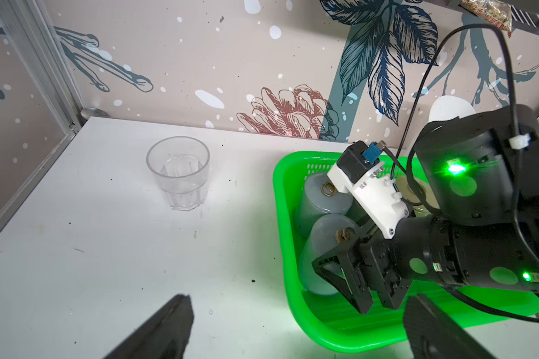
how much do we shift the wrist sideways to center the fingers on the grey-blue tea canister at pixel (x=322, y=241)
(Unit: mm) Don't use digits.
twenty-seven millimetres right
How far does the hand have to reach forward to get level with the grey-blue tea canister at pixel (x=322, y=241), in mm? Don't use digits.
one hundred forty-nine millimetres
